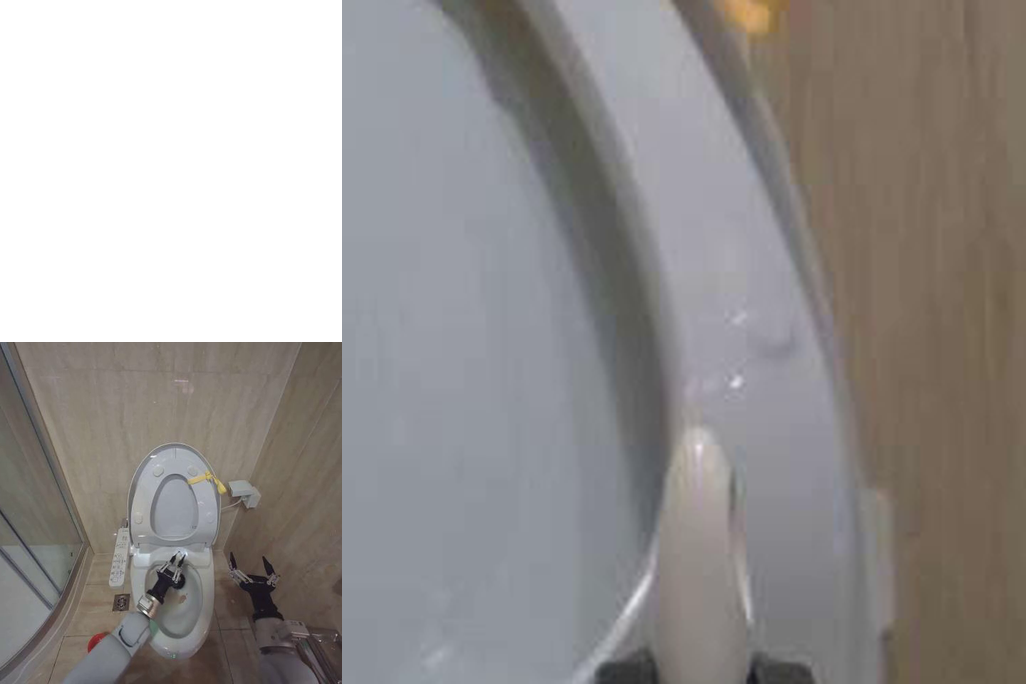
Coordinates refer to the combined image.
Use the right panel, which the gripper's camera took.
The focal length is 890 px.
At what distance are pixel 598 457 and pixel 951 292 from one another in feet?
1.532

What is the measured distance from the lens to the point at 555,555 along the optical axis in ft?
1.167

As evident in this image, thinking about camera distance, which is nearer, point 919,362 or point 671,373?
point 671,373

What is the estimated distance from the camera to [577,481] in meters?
0.371

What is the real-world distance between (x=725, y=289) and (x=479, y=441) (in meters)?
0.114

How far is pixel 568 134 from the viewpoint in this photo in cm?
41.5

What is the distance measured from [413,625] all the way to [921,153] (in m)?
0.607

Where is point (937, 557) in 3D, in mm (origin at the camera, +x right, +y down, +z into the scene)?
(213, 138, 742)

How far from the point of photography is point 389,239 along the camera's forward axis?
0.366m

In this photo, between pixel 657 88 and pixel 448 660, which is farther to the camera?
pixel 657 88

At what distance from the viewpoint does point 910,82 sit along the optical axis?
814 mm

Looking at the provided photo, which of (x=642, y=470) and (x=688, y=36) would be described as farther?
(x=688, y=36)

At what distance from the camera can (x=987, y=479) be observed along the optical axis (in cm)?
71.3

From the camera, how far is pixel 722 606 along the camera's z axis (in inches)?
7.32

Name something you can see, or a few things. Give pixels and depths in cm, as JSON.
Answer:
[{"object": "toilet brush", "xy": [696, 589], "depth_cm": 18.7}]

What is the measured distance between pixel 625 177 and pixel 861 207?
0.506 metres

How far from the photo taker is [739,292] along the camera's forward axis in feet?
1.253

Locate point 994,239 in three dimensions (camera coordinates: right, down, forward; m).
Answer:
(0.252, -0.061, 0.728)
